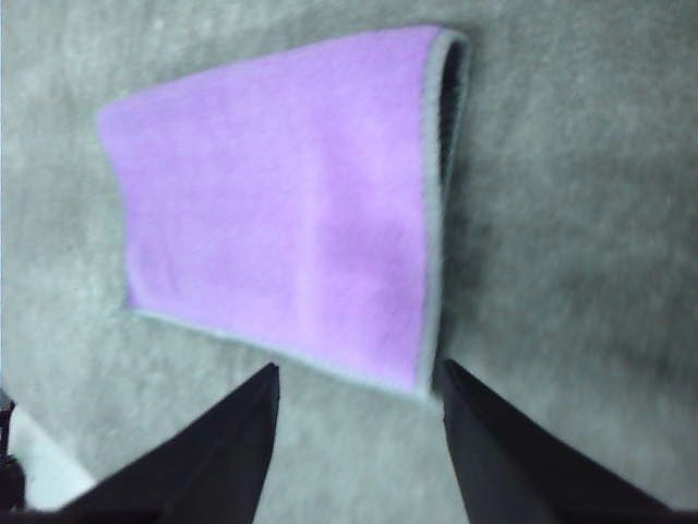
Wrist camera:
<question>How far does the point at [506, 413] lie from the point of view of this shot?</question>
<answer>Approx. 0.095 m</answer>
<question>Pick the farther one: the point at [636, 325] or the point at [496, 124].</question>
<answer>The point at [496, 124]</answer>
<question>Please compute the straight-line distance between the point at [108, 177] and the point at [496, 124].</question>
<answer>Approx. 0.283 m</answer>
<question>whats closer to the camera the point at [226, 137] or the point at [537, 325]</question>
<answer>The point at [537, 325]</answer>
